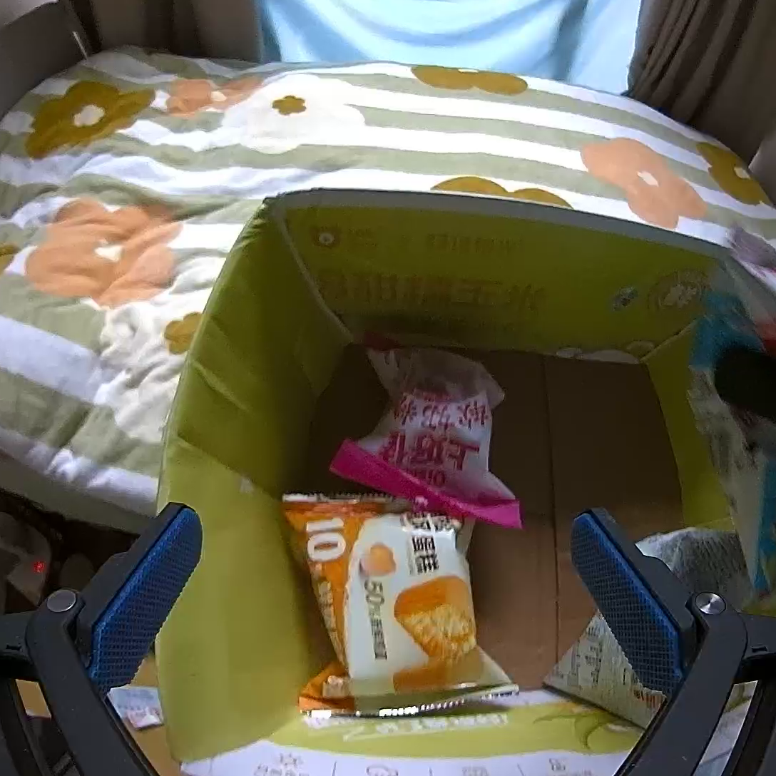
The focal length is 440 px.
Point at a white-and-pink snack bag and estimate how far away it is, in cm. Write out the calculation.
Position in the image: (438, 440)
Endpoints: (422, 506), (472, 360)
Size in the image = √((472 − 422)² + (506 − 360)²) = 154 px
Physical size ≈ 8.7 cm
Depth = focal length × physical size ÷ size in the image = 440 × 8.7 ÷ 154 = 24.9 cm
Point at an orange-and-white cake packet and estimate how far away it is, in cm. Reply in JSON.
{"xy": [403, 604], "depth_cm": 19.4}
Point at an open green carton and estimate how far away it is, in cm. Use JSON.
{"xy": [239, 404], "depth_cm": 20.6}
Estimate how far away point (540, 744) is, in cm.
14.4
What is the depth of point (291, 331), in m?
0.26
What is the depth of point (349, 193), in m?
0.21
